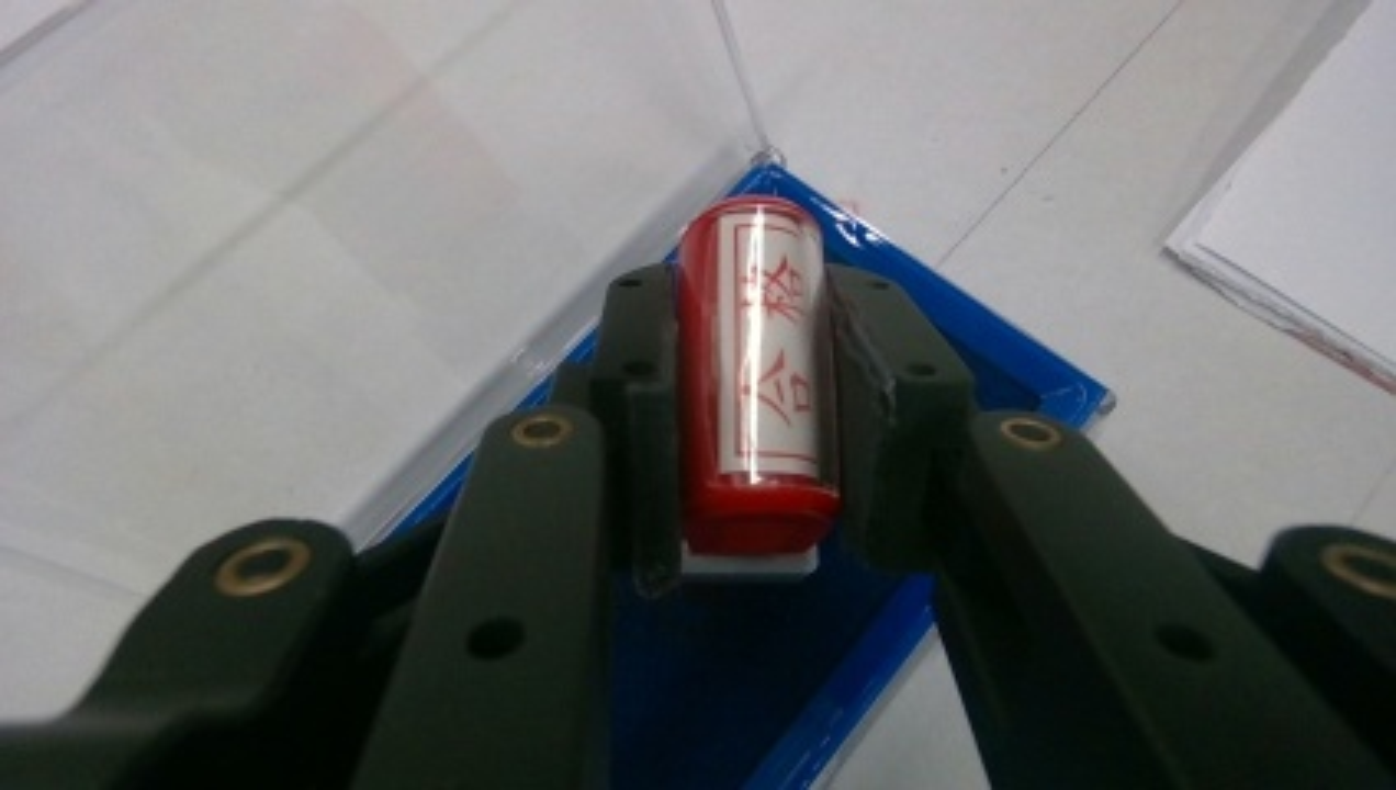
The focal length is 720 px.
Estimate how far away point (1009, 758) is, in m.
0.067
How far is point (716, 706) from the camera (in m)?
0.120
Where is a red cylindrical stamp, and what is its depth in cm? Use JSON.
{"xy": [758, 426], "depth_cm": 9.5}
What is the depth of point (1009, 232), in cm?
16.1
